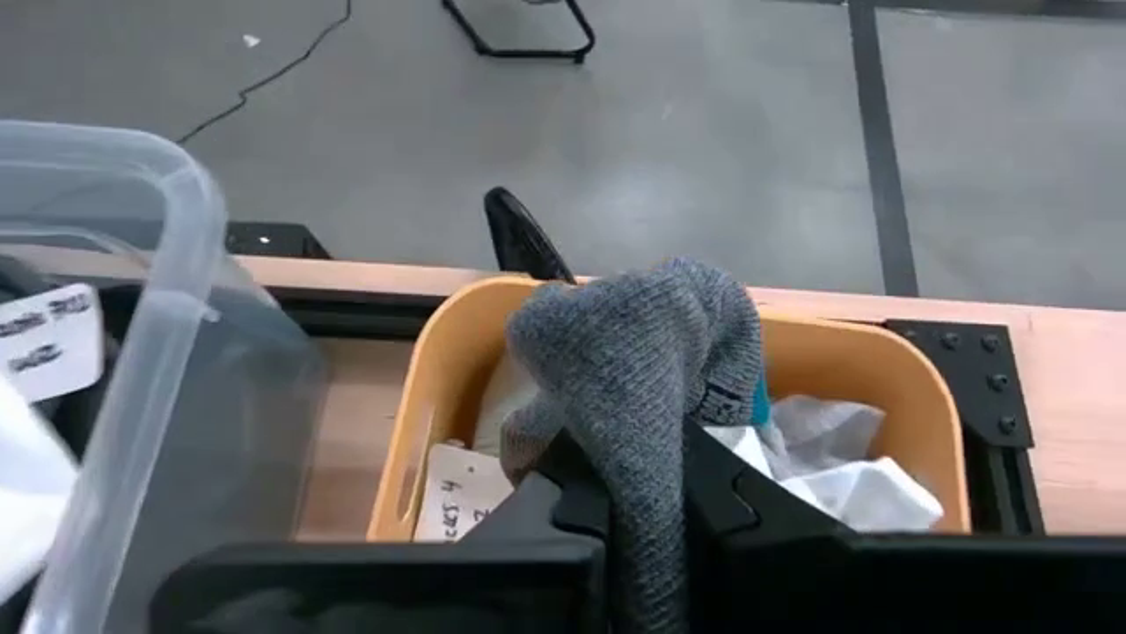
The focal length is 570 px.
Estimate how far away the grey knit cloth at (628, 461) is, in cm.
8.1
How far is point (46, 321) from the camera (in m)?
0.188
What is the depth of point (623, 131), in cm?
138.4
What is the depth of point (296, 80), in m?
1.418
